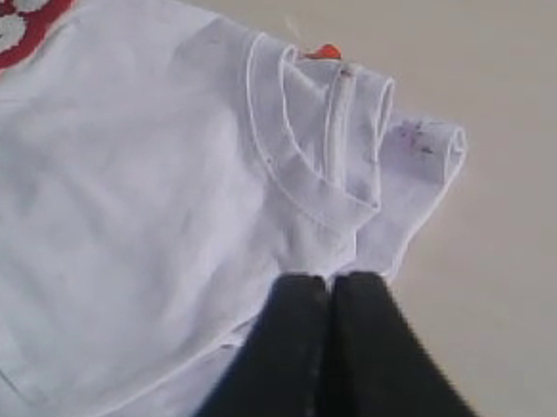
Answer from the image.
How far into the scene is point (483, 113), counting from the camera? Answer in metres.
approximately 0.503 m
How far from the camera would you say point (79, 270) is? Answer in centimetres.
approximately 41.8 cm
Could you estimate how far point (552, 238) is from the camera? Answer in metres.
approximately 0.449 m
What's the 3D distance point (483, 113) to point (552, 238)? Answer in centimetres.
approximately 8.6 cm
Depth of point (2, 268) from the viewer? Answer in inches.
approximately 16.4 in
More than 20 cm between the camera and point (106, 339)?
yes
